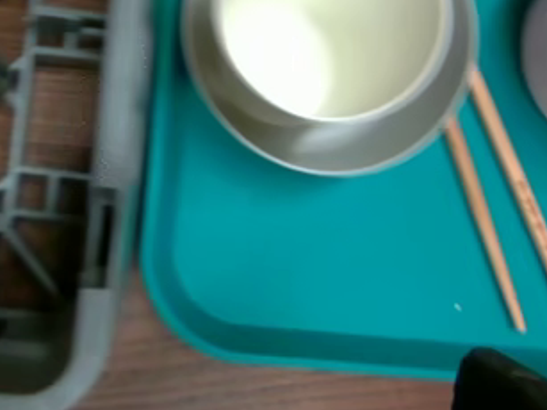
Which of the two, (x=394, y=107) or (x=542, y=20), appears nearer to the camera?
(x=394, y=107)

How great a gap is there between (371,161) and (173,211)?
9.0cm

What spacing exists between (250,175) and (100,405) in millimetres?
125

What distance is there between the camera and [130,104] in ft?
0.54

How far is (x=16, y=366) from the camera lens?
0.587 feet

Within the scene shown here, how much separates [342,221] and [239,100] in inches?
3.76

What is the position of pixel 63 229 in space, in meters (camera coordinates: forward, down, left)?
(0.247, 0.011, 0.093)

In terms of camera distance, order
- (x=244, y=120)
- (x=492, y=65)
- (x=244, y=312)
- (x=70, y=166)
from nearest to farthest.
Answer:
(x=244, y=120)
(x=70, y=166)
(x=244, y=312)
(x=492, y=65)

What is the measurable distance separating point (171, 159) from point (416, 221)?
0.395 ft

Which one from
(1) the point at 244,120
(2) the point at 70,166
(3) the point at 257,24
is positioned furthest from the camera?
(2) the point at 70,166

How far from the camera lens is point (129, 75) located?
16.3cm

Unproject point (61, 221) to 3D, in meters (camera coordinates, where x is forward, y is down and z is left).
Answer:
(0.245, 0.008, 0.093)

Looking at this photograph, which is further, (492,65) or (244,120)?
(492,65)

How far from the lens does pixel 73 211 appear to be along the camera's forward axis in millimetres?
247

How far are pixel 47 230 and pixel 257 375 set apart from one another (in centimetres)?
11.8

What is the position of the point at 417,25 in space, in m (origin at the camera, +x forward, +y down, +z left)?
(0.197, -0.059, -0.047)

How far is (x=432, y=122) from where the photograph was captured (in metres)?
0.24

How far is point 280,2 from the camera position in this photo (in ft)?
0.62

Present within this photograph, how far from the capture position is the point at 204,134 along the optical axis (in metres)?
0.27

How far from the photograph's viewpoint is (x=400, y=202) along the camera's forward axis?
29.0 cm

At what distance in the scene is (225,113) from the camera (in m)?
0.22

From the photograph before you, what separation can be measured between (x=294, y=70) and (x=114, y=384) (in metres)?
0.16

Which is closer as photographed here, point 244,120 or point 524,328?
point 244,120
